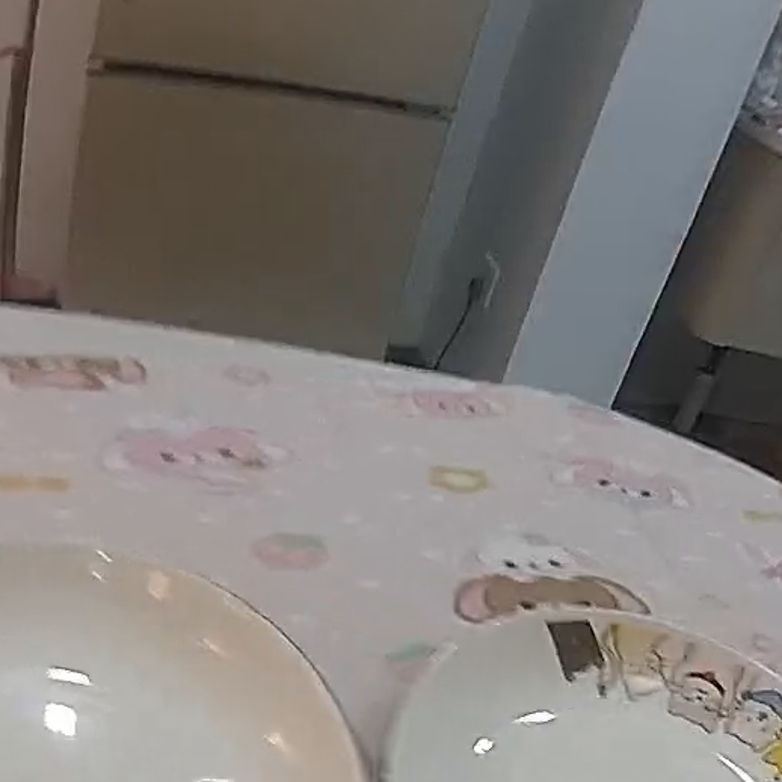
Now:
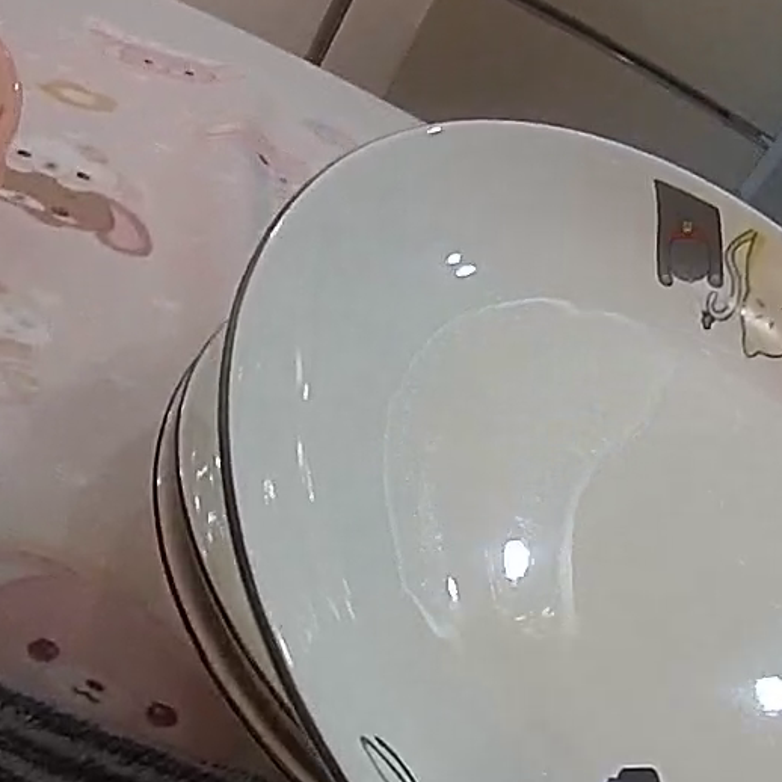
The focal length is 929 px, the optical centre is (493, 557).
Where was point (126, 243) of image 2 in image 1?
out of view
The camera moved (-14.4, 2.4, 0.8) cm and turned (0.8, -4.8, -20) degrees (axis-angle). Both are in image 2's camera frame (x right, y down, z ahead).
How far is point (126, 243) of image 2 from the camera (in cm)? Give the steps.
Same point in image 1: out of view, so can't triangulate
Depth by eye ≈ 26.8 cm
